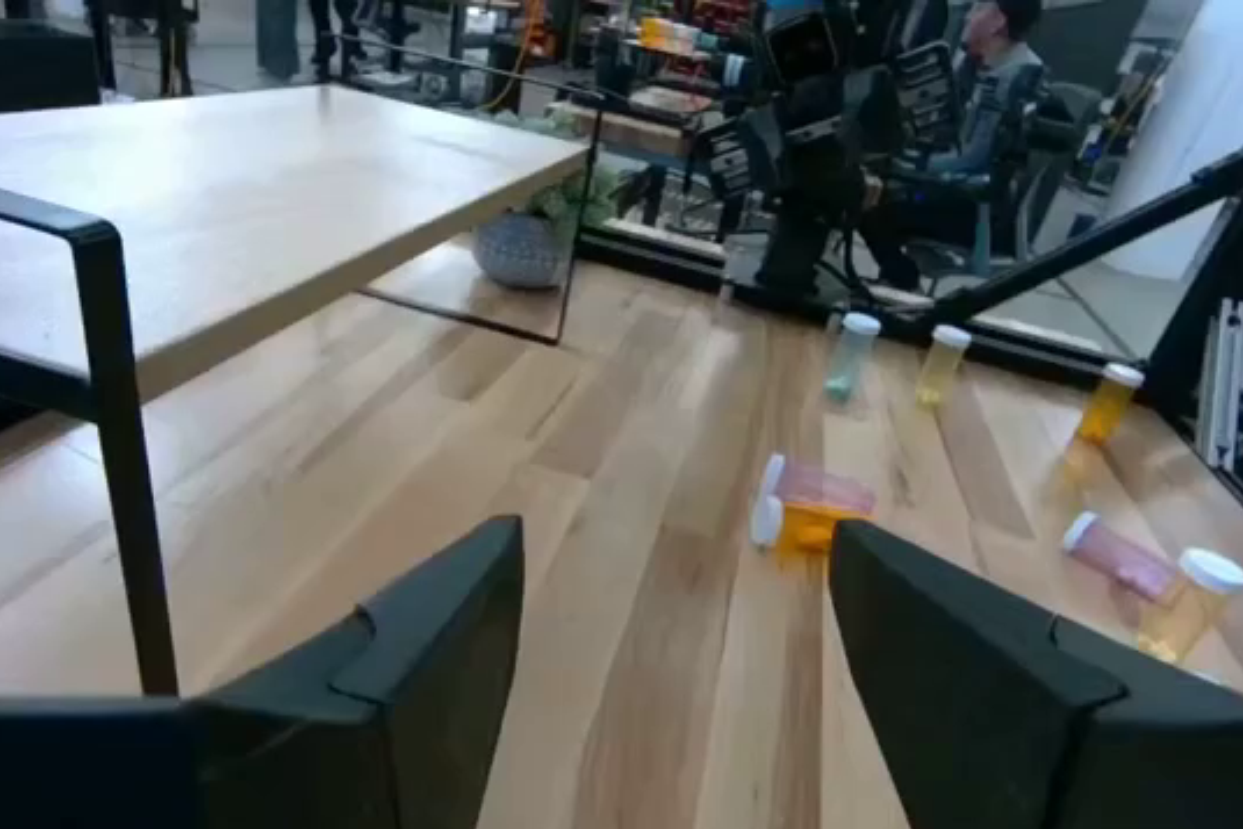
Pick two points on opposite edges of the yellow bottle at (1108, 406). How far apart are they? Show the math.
True size ~ 6.1 cm
Edge pixels: (1092, 439), (1127, 368)
Size in pixels = sqrt((1127 - 1092)**2 + (439 - 368)**2) = 79 px
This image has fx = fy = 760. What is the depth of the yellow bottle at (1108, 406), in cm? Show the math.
Distance from the camera = focal length * true size / size in pixels = 760 * 6.1 / 79 = 58.7 cm
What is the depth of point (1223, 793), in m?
0.047
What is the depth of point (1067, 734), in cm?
6.0
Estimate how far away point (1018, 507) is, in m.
0.488
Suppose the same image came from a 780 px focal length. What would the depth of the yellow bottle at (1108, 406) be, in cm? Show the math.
Distance from the camera = focal length * true size / size in pixels = 780 * 6.1 / 79 = 60.2 cm
